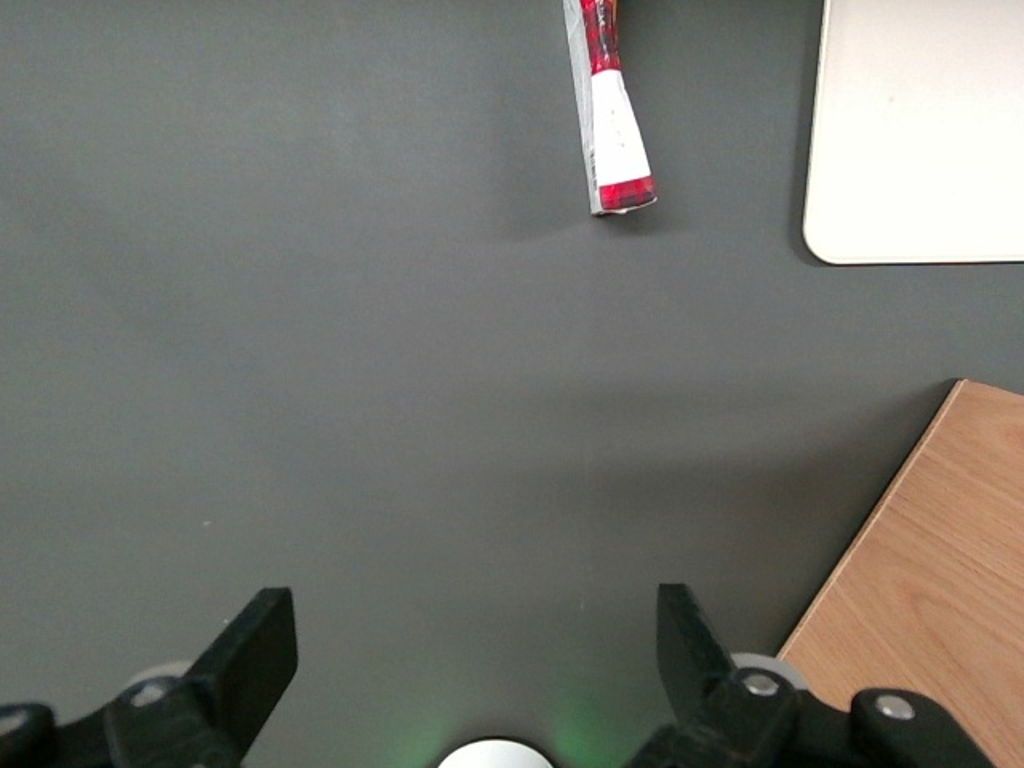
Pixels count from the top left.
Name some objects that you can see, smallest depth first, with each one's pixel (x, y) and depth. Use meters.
- red and white packet: [620, 180]; 0.441 m
- light wooden board: [928, 597]; 0.509 m

